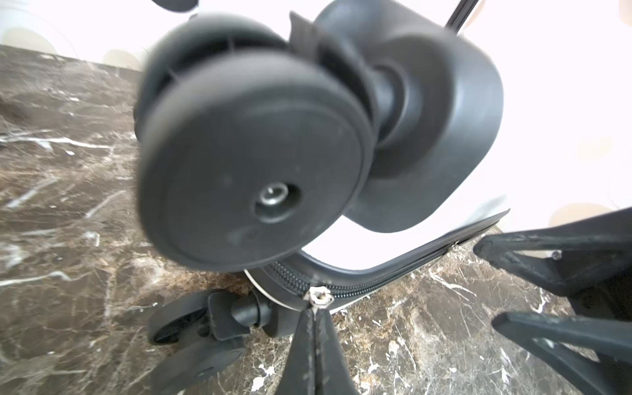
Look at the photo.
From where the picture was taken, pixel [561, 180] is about 49.2 cm away.
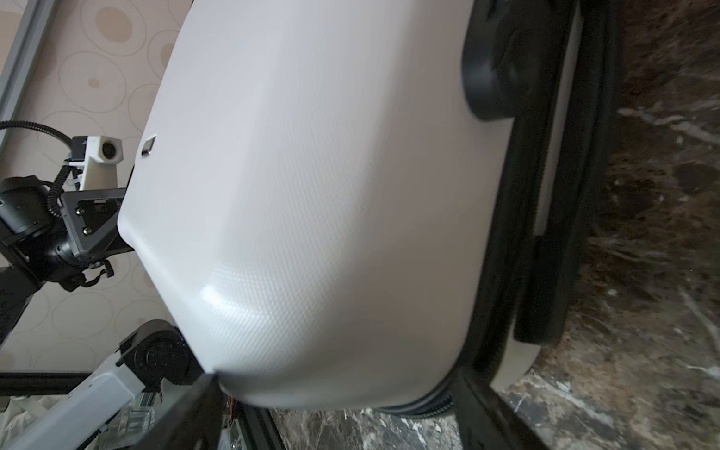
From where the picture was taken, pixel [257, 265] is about 8.0 cm away.
